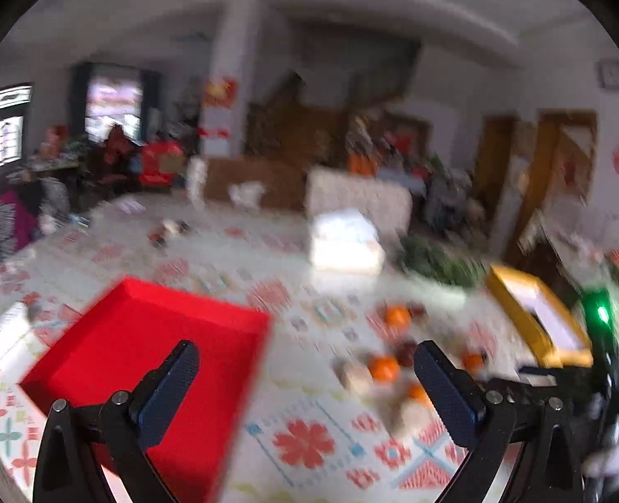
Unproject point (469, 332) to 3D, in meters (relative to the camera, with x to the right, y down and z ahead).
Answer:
(0.278, 0.135, 0.360)

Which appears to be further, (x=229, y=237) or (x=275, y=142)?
(x=275, y=142)

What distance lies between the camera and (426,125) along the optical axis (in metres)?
4.062

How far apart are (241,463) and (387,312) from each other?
27.9 centimetres

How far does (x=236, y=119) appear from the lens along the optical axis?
2409 mm

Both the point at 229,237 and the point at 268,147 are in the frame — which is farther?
the point at 268,147

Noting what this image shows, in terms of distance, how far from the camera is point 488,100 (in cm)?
277.7

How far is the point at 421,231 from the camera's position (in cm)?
328.5

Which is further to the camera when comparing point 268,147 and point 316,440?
point 268,147

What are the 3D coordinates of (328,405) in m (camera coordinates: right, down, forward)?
(0.020, 0.157, 0.225)

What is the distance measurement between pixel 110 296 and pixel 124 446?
1.078ft

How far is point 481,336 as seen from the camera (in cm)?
35.1

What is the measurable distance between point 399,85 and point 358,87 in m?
0.810

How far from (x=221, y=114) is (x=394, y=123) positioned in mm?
3282

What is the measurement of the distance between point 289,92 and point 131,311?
15.355 ft

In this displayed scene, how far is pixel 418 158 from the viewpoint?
106.67 inches

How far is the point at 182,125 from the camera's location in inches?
98.11

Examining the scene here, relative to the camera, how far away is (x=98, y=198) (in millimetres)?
2384

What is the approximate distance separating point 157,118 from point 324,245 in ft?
22.338

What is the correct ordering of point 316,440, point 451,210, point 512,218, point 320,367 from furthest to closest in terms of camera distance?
point 451,210 → point 512,218 → point 320,367 → point 316,440

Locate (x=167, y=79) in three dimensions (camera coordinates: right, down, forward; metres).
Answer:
(-3.474, -4.347, 4.521)

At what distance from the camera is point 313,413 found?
0.699ft

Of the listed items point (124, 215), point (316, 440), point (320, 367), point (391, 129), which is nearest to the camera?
point (316, 440)
